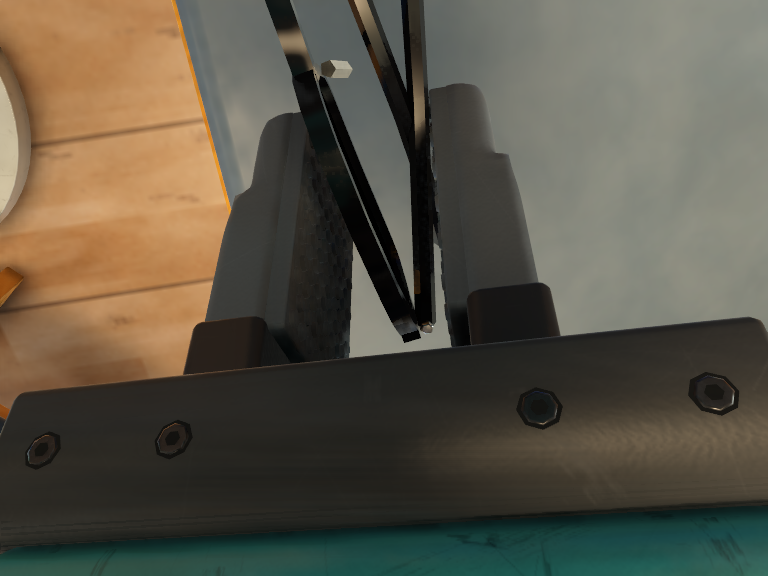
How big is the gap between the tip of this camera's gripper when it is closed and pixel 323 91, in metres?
0.023

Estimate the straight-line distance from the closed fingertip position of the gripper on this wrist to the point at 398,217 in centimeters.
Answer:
14.3

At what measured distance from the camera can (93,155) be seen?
3.349 ft

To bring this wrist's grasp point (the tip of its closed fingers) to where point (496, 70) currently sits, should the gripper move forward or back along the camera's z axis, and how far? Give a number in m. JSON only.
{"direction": "forward", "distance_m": 0.117}

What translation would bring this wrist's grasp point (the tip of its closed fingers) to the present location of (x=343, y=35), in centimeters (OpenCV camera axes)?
(-1.7, -7.7, 10.6)

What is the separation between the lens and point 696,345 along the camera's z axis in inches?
2.48

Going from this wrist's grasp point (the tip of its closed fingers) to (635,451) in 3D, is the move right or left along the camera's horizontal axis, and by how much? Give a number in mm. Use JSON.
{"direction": "right", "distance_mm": 25}

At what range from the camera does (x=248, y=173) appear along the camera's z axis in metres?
0.257

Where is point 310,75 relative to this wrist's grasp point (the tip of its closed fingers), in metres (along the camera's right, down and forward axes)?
(-0.014, -0.011, -0.028)

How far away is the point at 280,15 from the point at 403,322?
62 mm

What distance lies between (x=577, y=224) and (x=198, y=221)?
3.052 ft

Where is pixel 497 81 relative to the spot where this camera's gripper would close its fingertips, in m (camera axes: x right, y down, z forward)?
(0.049, -0.063, 0.119)

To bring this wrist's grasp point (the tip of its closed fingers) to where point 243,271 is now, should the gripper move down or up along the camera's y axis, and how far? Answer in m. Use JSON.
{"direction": "down", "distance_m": 0.024}

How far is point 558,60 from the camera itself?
0.806ft

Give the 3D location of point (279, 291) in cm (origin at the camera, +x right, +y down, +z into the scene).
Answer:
(-1.6, 0.1, 8.9)

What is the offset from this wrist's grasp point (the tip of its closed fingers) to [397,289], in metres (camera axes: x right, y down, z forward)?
(0.002, 0.027, -0.016)

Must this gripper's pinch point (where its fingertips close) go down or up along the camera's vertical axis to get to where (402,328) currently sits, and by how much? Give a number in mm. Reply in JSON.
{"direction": "down", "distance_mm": 35}

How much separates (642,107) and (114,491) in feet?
0.864

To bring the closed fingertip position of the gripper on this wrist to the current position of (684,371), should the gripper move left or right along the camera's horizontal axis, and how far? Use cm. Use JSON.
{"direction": "right", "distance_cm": 3.2}

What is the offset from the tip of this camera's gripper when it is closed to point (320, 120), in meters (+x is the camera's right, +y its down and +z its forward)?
(-0.012, -0.002, -0.029)
